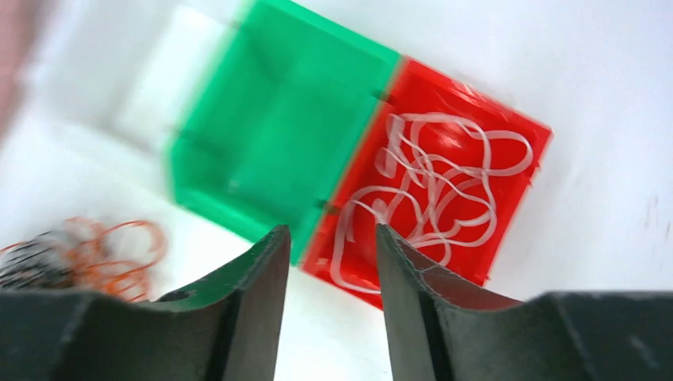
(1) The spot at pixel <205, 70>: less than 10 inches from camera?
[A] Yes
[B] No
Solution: [B] No
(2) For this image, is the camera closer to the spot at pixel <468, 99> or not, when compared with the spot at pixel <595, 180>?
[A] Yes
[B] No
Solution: [A] Yes
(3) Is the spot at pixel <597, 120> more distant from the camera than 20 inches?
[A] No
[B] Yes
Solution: [A] No
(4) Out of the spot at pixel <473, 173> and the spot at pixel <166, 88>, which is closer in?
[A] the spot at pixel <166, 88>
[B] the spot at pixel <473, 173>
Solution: [B] the spot at pixel <473, 173>
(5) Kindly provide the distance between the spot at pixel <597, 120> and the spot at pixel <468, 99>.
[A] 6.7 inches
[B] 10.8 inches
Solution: [A] 6.7 inches
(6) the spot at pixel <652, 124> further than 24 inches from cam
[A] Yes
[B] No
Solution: [B] No
